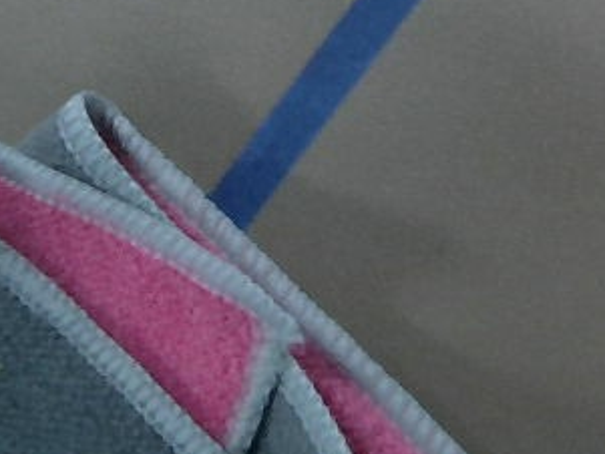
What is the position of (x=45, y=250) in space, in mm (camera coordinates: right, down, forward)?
(-48, 4, 172)

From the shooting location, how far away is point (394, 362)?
180mm

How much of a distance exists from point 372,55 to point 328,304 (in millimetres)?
49

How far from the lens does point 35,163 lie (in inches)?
6.68

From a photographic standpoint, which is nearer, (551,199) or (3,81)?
(551,199)

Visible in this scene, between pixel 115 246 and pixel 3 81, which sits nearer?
pixel 115 246

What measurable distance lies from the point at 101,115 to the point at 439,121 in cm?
6.4

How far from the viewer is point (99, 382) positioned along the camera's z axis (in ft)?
0.562

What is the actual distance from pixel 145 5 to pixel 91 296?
60 mm

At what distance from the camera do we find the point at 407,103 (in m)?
0.176

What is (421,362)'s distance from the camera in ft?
0.588

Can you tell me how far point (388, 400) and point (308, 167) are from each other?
0.046 m

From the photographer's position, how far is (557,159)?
0.172 m

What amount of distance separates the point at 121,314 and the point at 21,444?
0.031 meters

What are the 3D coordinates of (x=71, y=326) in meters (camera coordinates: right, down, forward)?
(-0.043, 0.018, 0.172)

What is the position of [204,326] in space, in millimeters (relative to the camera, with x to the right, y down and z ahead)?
(-18, 18, 169)

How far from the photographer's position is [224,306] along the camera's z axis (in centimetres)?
16.8

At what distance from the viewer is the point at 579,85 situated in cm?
17.0

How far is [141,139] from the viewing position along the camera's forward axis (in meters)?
0.172

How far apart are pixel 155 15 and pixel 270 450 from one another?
88mm
